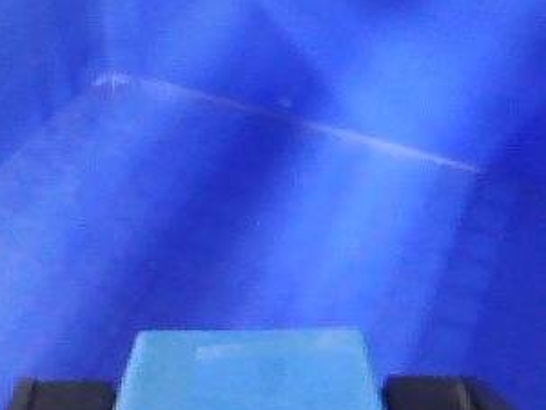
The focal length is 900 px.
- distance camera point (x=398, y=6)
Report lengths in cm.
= 44.3
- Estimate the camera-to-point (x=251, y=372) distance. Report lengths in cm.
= 10.1
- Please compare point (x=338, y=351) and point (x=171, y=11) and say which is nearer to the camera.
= point (x=338, y=351)
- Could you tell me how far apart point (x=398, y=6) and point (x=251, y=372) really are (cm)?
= 36.6
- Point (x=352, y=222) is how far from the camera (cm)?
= 44.5
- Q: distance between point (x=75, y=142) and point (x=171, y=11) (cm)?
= 8.8
